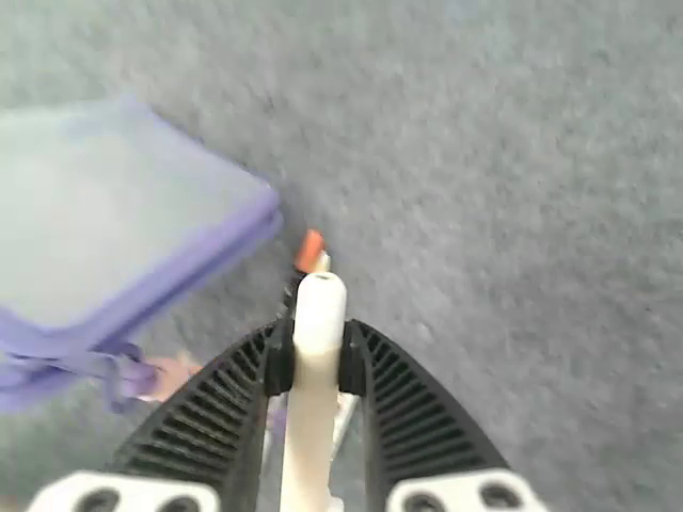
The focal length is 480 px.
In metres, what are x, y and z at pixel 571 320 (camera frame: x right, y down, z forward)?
(0.136, 0.039, 0.299)

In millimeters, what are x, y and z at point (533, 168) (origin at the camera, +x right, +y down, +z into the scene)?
(121, -60, 322)

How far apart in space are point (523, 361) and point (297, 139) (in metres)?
0.204

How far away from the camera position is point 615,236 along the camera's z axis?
31.2cm

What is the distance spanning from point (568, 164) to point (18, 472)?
39.1 cm

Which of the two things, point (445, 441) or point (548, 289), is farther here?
point (548, 289)

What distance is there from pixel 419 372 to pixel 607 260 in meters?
0.249

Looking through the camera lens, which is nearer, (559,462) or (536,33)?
(559,462)

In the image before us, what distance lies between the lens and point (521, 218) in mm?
315

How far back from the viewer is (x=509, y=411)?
0.286 metres

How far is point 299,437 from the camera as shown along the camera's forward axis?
133 mm

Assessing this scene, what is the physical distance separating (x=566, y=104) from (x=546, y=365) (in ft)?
0.585

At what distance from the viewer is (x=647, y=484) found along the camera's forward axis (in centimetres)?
27.6

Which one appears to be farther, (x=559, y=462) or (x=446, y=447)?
(x=559, y=462)

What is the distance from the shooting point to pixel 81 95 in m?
0.334

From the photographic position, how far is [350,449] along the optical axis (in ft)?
0.924

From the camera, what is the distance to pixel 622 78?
1.107ft
